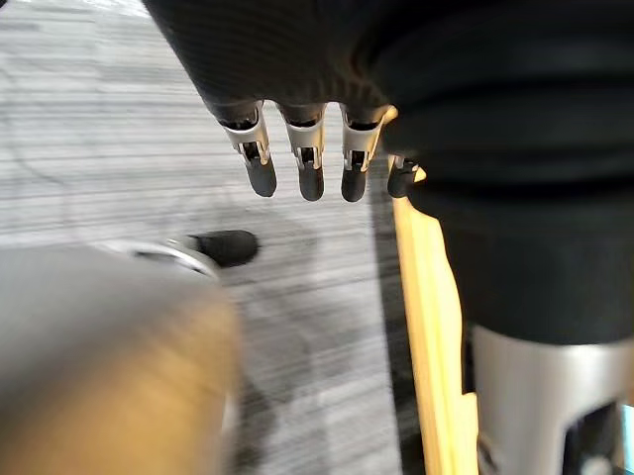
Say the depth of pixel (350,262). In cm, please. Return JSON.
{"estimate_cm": 61.6}
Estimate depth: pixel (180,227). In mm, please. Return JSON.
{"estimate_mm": 517}
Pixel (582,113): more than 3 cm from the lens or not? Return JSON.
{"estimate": true}
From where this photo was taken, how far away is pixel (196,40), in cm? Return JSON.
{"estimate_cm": 6.7}
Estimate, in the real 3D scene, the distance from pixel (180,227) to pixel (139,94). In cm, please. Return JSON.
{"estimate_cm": 24.0}
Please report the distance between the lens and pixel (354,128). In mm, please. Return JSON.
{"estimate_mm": 135}
